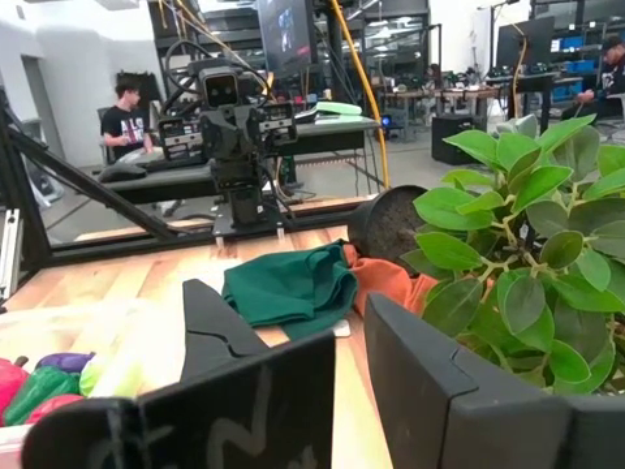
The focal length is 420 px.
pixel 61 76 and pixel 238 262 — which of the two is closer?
pixel 238 262

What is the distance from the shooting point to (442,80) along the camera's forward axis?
184.32 inches

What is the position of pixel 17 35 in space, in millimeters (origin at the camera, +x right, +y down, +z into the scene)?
(-3082, -2076, 4384)

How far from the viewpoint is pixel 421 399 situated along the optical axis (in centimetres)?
6.7

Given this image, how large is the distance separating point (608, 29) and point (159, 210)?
5.298m

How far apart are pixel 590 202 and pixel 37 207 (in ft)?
2.529

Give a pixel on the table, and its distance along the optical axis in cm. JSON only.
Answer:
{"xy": [65, 280], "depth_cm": 65.3}

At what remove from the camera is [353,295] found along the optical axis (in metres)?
0.463

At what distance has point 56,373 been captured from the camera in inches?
13.60

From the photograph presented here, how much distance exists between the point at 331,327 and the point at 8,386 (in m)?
0.373

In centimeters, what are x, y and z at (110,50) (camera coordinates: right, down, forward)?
(-220.9, -200.9, 459.5)

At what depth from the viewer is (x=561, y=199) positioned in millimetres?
238

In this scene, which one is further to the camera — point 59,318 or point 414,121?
point 414,121

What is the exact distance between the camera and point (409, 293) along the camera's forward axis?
436 millimetres

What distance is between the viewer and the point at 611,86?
3.859m

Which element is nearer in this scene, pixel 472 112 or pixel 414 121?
pixel 472 112

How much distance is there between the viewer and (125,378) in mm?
318

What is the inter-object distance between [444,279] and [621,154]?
0.411 ft
